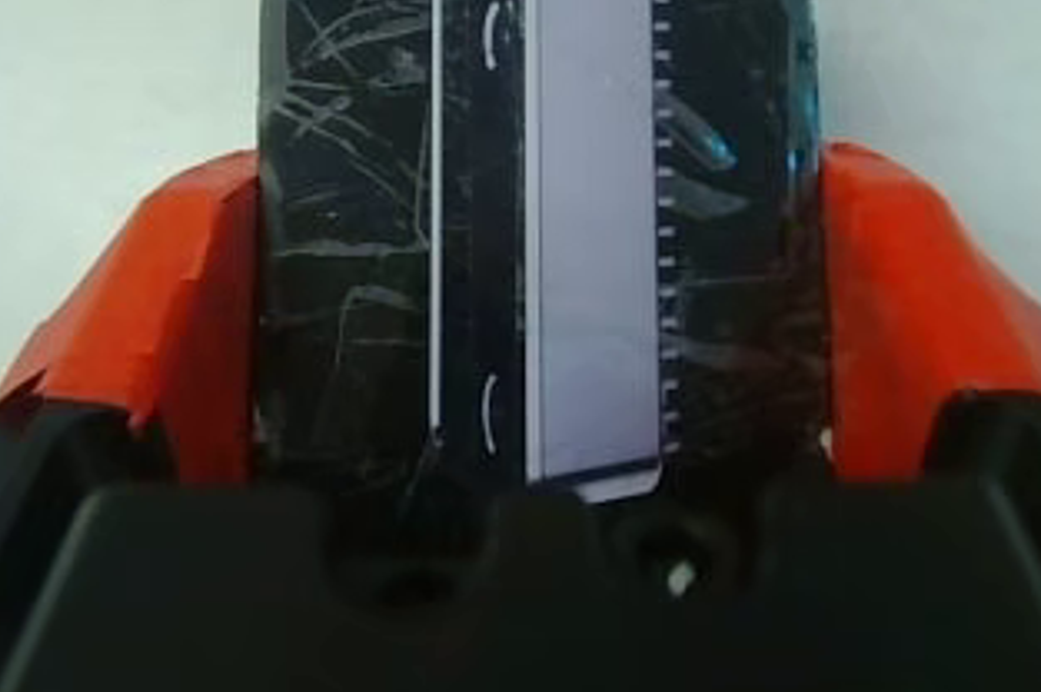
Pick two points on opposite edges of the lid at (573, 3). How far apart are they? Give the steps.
Actual size ≈ 6.0 cm
Opposite edges: (264, 3), (809, 3)
Size in the image = 809 - 264 = 545 px
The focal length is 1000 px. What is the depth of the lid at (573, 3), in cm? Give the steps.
Distance = focal length * actual size / size in the image = 1000 * 6.0 / 545 = 11.0 cm
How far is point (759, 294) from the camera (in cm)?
10.6
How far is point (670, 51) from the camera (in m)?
0.109
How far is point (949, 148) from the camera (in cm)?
16.3
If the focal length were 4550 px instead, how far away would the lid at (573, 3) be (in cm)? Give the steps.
Distance = focal length * actual size / size in the image = 4550 * 6.0 / 545 = 50.1 cm
